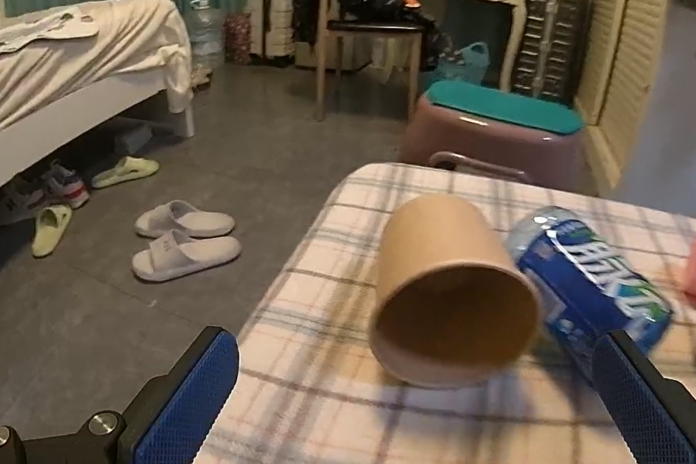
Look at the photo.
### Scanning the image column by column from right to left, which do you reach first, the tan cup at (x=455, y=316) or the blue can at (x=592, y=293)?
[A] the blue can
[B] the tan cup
A

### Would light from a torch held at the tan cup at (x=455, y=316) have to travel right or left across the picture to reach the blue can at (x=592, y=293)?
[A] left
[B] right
B

